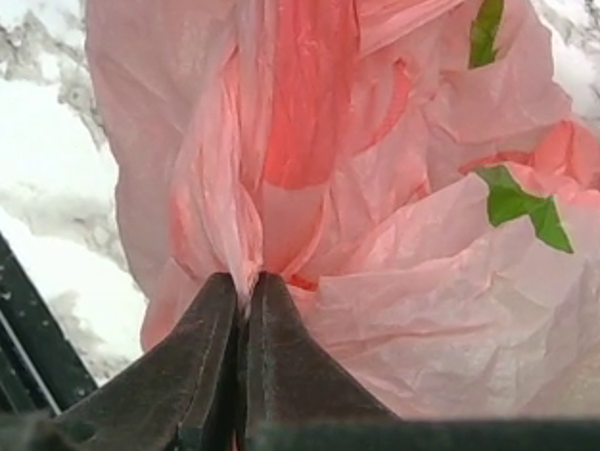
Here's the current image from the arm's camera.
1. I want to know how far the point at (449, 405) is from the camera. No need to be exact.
Approx. 14 centimetres.
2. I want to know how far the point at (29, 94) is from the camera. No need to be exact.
Approx. 43 centimetres.
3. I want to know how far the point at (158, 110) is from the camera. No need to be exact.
Approx. 16 centimetres.
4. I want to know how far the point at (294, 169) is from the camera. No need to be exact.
Approx. 14 centimetres.
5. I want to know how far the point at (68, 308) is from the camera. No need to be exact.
Approx. 37 centimetres.
